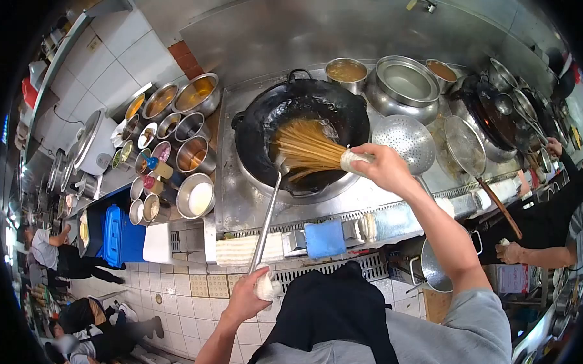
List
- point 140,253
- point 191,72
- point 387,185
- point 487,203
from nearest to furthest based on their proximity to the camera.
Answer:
1. point 387,185
2. point 487,203
3. point 191,72
4. point 140,253

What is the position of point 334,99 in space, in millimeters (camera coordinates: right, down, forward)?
(159, -317, 697)

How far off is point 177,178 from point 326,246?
0.692 m

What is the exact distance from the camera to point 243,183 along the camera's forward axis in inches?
31.56

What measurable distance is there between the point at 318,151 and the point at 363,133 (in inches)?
9.05

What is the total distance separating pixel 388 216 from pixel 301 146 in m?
0.328

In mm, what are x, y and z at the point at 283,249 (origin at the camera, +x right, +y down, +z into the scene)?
(-26, 210, 594)

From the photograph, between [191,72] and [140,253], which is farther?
[140,253]

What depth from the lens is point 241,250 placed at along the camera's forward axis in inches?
24.54

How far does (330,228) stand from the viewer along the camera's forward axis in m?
0.582

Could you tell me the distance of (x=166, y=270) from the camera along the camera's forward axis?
152.8 centimetres

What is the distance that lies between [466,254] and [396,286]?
3.881 ft

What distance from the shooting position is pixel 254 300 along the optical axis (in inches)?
14.97

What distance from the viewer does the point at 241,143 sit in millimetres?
696

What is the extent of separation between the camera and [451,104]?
72.2 centimetres

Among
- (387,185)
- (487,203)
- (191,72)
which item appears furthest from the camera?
(191,72)

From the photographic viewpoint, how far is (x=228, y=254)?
622 mm

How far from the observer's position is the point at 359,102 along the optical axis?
61.0 centimetres

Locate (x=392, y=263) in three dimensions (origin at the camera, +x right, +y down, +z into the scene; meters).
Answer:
(0.508, 0.408, 0.844)

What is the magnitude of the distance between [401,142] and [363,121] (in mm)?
227

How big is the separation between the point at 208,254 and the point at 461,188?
3.441 feet

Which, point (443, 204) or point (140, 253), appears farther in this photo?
point (140, 253)
